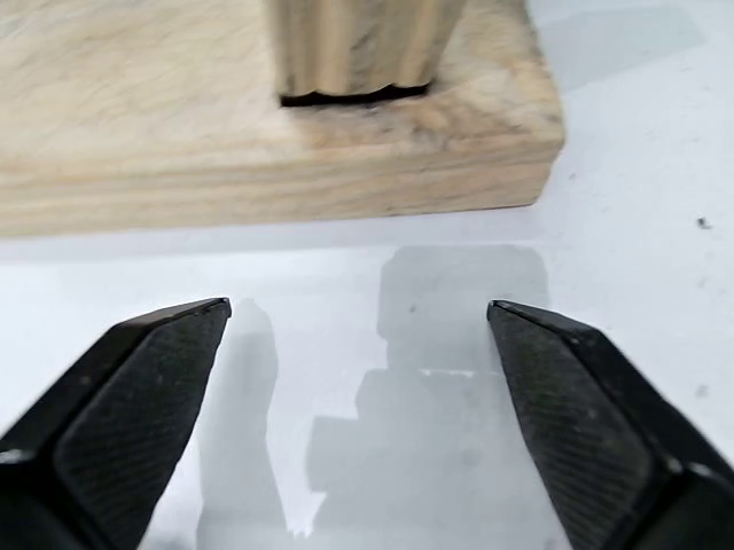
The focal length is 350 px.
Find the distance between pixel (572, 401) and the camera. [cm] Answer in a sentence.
Measured from the camera, pixel (572, 401) is 6.3 cm away.
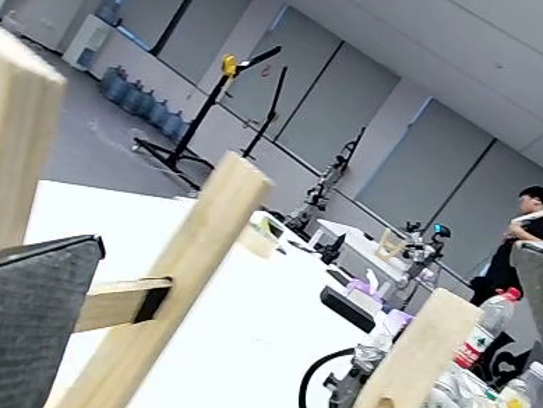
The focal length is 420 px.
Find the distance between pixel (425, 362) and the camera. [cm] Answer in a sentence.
Measured from the camera, pixel (425, 362) is 24.2 cm away.
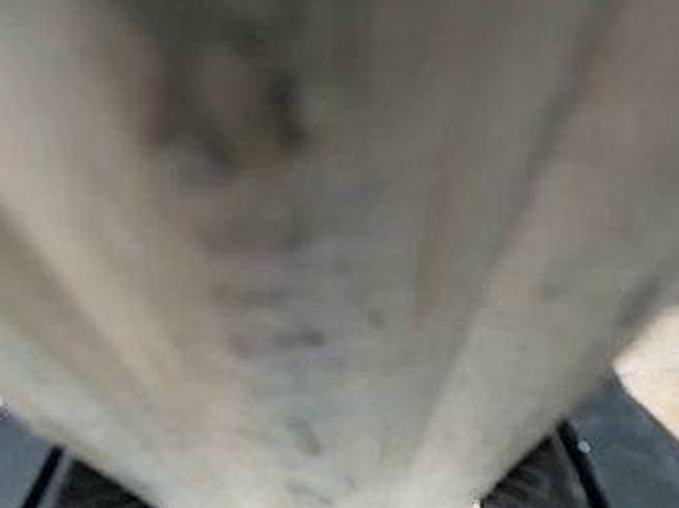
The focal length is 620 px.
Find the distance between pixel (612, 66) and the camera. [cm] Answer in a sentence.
Measured from the camera, pixel (612, 66) is 3.4 cm away.
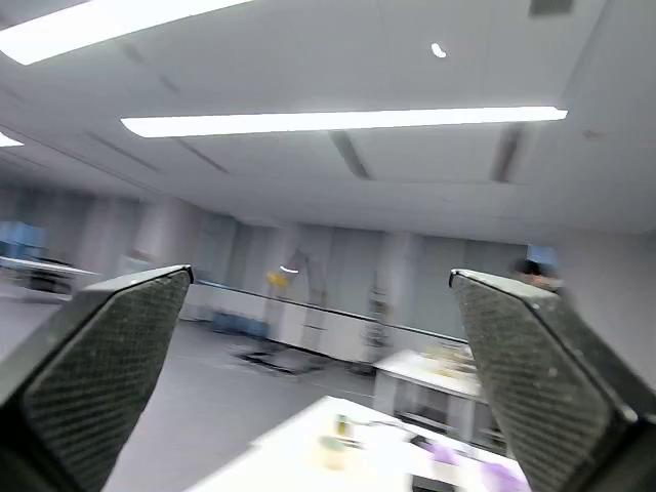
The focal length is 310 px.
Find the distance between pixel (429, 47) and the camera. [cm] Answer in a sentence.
Measured from the camera, pixel (429, 47) is 167.8 cm away.
